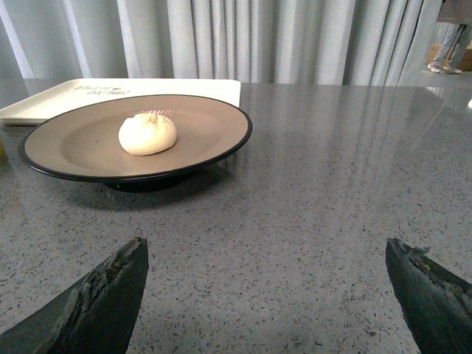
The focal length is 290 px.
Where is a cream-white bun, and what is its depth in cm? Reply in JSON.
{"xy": [148, 133], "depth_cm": 29.0}
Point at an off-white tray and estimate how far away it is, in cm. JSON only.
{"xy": [71, 95], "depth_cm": 57.2}
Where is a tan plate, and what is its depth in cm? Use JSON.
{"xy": [74, 147], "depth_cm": 31.0}
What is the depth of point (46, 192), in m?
0.275
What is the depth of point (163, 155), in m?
0.308
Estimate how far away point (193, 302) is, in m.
0.171
